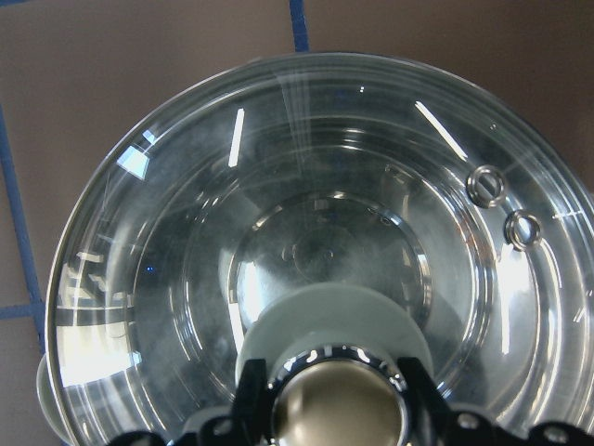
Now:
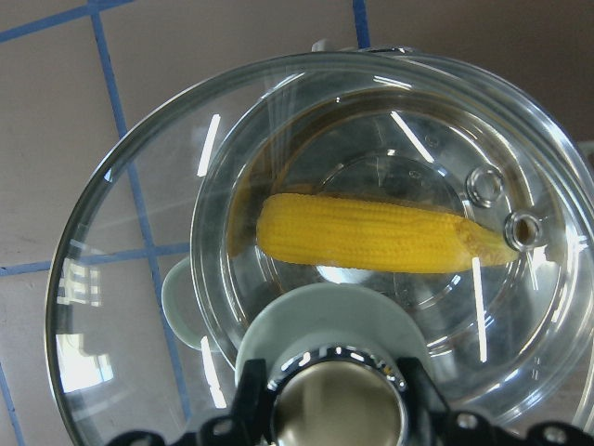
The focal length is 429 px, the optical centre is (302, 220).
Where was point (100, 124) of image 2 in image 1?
out of view
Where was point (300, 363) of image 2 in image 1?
moved
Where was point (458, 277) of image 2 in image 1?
hidden
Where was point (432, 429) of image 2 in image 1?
on the gripper
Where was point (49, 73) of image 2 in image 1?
out of view
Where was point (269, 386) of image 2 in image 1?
moved
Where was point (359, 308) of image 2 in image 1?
moved
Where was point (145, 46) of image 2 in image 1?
[39, 56]
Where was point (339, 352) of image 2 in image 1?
moved
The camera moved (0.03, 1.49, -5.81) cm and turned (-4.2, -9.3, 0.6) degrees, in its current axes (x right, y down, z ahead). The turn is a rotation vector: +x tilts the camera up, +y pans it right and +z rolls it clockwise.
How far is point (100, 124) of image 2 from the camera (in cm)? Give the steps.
In image 1: out of view, so can't triangulate
Estimated depth: about 42.3 cm
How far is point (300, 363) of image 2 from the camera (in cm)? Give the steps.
In image 1: it moved, so can't triangulate
Estimated depth: about 13.4 cm
